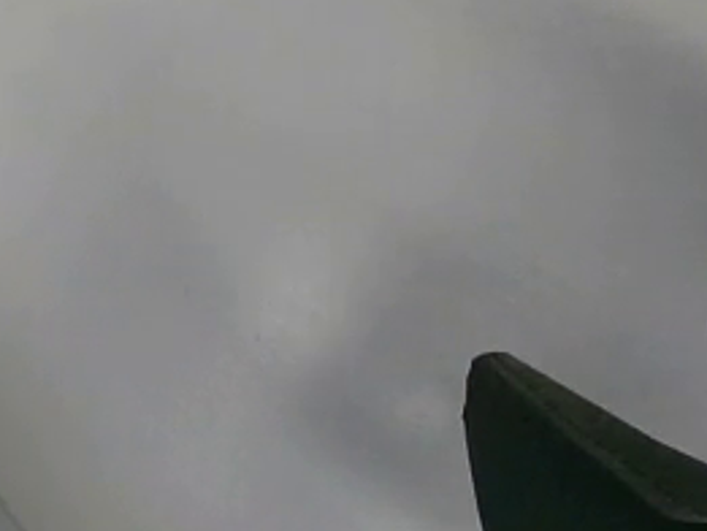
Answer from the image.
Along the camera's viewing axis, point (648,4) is 44 cm out.
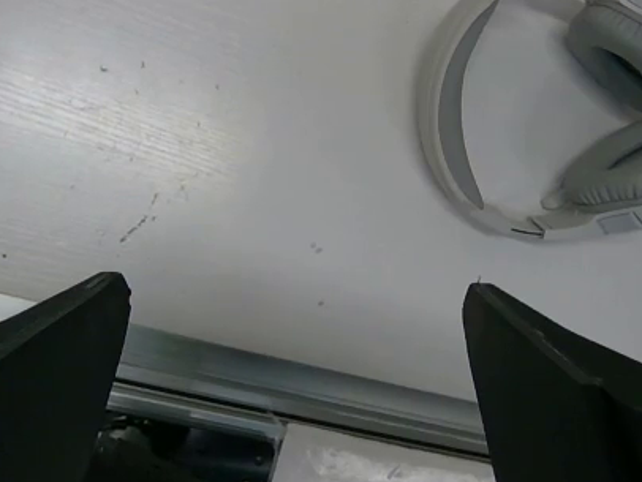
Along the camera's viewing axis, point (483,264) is 48 cm out.
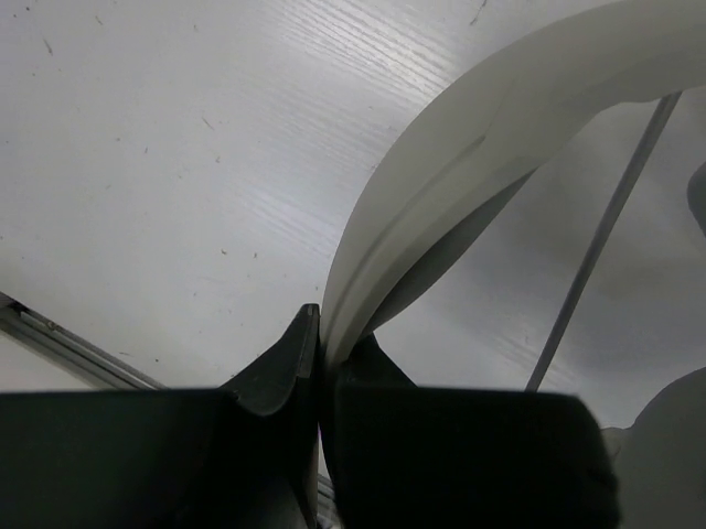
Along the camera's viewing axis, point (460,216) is 9 cm out.
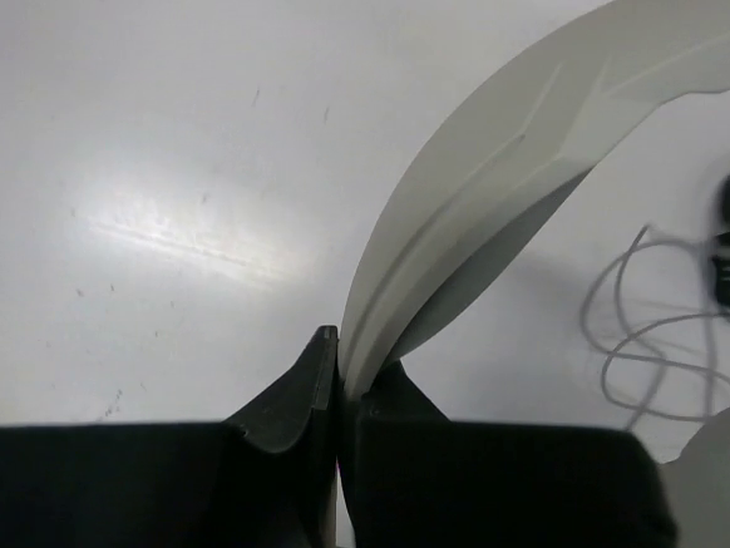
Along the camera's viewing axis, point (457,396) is 47 cm out.
